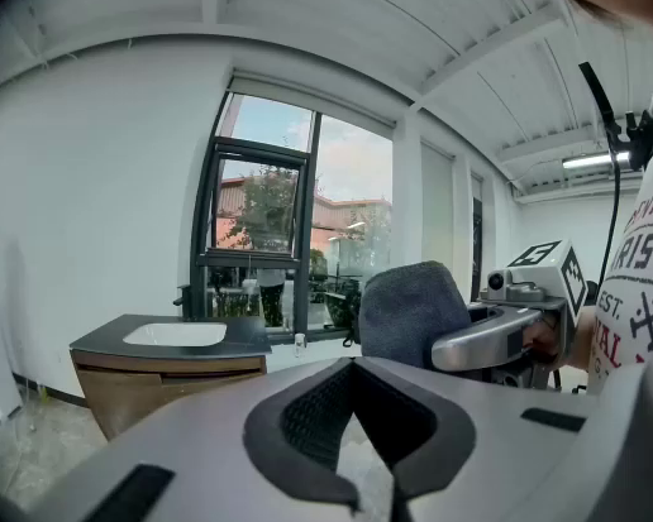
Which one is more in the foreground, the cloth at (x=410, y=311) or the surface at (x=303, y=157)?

The cloth at (x=410, y=311).

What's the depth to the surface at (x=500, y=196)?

About 232.4 cm.

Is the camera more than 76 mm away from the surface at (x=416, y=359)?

Yes.

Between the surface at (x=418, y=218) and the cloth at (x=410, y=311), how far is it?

About 176.0 cm.

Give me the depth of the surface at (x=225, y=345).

About 68.9 cm.

